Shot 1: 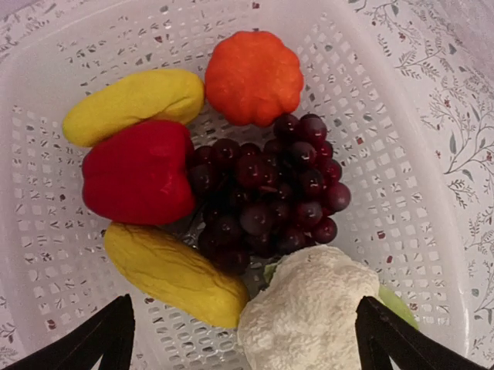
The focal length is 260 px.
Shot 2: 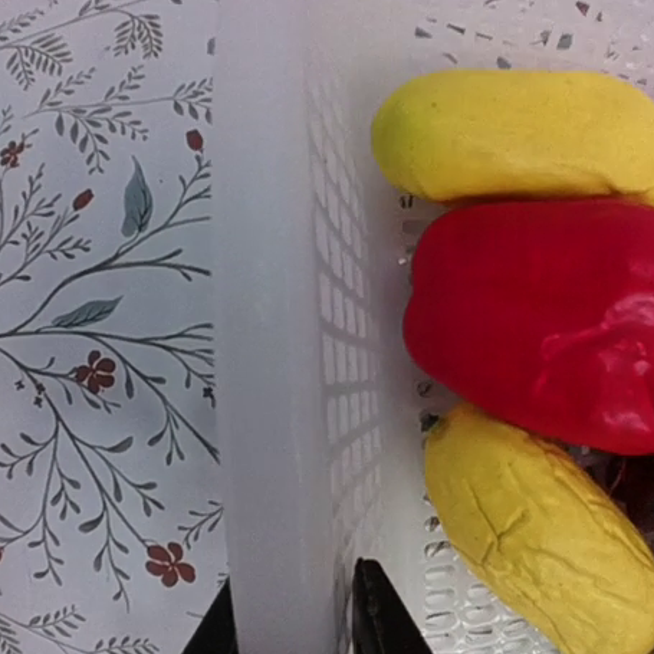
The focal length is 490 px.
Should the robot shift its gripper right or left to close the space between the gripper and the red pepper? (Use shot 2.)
Right

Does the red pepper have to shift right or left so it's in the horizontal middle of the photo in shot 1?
Right

